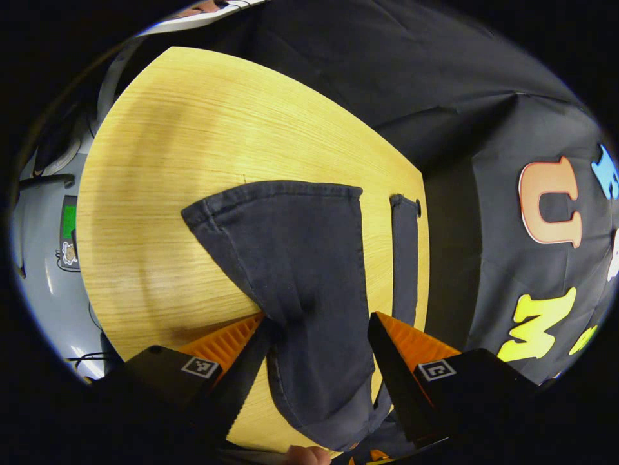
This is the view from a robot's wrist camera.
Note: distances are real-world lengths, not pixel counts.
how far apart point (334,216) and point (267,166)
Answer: Approximately 0.084 m
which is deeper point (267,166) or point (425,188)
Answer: Point (425,188)
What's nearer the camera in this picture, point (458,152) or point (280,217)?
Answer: Point (280,217)
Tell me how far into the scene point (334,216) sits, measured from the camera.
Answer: Approximately 0.197 m
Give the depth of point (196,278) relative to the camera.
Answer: Approximately 0.105 m
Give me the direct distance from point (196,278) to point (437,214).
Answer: Approximately 0.646 m
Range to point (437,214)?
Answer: Approximately 0.548 m
